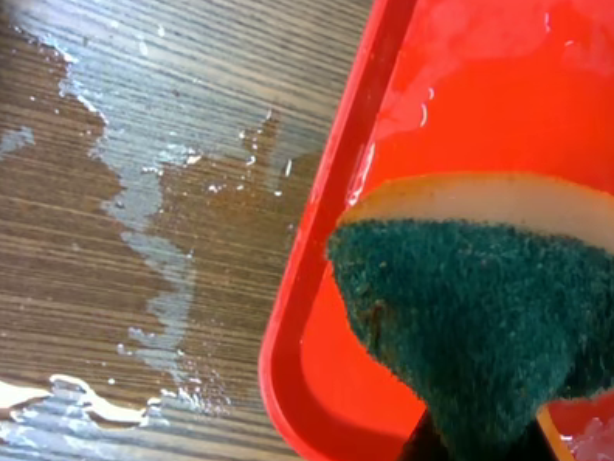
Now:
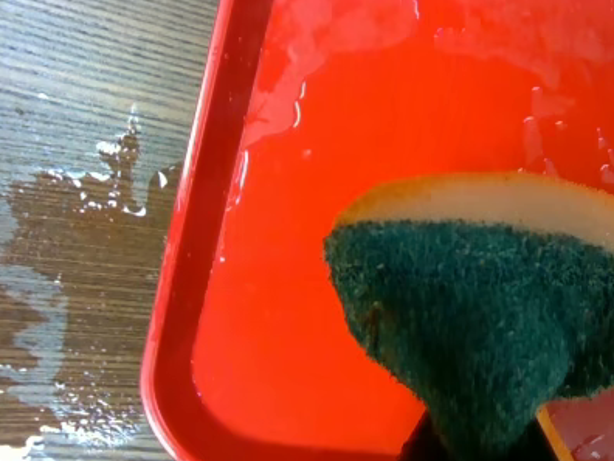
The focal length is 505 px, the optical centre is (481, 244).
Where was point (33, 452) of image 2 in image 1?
[151, 412]
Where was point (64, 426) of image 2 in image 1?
[180, 391]
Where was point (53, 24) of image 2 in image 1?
[215, 13]
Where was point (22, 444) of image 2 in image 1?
[143, 404]
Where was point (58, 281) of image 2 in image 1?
[190, 255]
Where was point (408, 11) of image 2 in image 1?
[539, 24]
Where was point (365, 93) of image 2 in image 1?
[489, 101]
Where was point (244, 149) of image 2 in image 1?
[372, 145]
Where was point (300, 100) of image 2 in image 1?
[428, 102]
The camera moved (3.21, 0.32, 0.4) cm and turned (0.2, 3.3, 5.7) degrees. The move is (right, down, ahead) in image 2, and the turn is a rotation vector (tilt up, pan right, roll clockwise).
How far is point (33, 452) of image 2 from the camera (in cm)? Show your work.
Match in image 1: (151, 412)
Lens distortion: too large to triangulate
Depth ≈ 18.4 cm
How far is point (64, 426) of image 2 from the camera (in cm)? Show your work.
Match in image 1: (180, 391)
Lens distortion: too large to triangulate
Depth ≈ 18.6 cm
